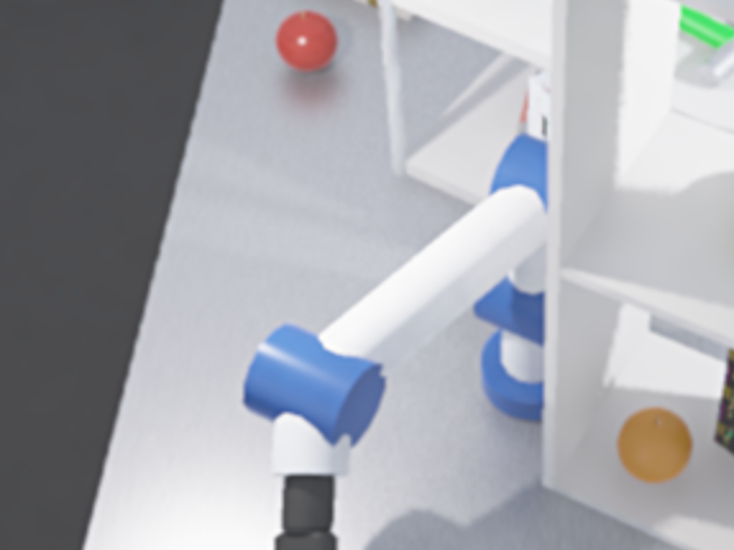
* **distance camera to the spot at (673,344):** 1.5 m.
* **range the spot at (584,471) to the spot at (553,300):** 0.3 m.
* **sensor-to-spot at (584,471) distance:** 1.4 m.
